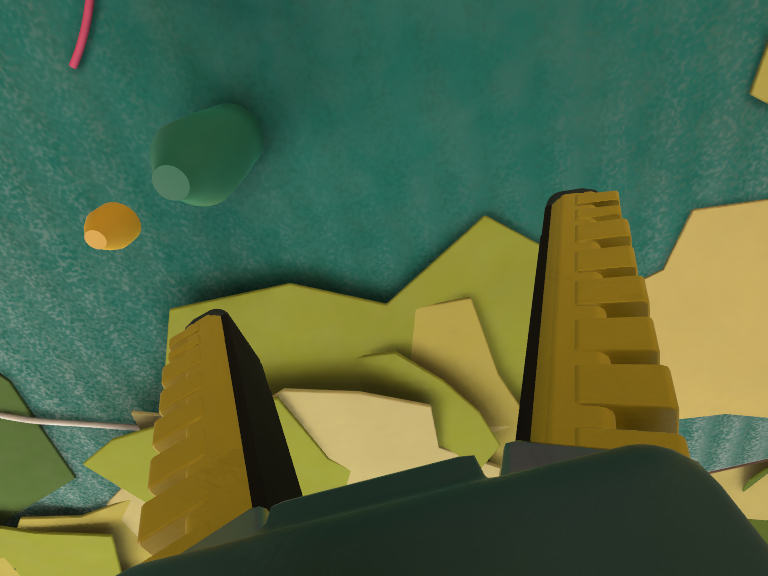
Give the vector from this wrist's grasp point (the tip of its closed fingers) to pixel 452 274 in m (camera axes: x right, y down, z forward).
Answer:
(0.077, -0.016, 0.336)

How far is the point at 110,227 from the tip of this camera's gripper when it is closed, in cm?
15.0

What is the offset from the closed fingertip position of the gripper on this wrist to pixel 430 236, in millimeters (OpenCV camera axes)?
(50, -58, 322)

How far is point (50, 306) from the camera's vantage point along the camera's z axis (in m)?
0.495

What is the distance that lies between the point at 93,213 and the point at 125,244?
0.064ft

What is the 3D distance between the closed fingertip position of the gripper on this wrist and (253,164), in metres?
0.290

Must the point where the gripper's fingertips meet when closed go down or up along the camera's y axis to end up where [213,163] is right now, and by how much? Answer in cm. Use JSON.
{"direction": "up", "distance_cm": 8.9}

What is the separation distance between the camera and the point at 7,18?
1.135 ft

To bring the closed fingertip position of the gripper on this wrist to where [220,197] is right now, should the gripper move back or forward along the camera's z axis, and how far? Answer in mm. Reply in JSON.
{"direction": "forward", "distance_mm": 177}

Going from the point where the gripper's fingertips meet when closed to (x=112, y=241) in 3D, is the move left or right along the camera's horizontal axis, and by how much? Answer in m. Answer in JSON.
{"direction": "left", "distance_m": 0.135}

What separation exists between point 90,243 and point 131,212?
2.5cm

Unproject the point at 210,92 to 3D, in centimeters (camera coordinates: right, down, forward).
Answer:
(-16.0, -18.0, 38.0)

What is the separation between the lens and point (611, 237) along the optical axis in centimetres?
9.5

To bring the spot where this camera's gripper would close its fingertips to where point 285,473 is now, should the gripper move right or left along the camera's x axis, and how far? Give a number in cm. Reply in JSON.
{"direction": "left", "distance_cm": 2.4}

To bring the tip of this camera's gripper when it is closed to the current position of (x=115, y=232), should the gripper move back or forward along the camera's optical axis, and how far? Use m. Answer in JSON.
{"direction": "forward", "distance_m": 0.062}

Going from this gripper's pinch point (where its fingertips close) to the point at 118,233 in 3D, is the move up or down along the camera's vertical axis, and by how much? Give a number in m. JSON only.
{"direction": "up", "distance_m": 0.027}

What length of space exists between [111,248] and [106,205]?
0.87 inches

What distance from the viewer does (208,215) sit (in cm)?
44.2

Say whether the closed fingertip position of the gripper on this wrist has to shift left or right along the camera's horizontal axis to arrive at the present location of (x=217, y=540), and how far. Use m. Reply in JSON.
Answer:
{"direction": "left", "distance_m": 0.027}

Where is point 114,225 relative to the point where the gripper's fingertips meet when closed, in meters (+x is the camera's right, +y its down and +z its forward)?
(-0.133, -0.031, 0.061)
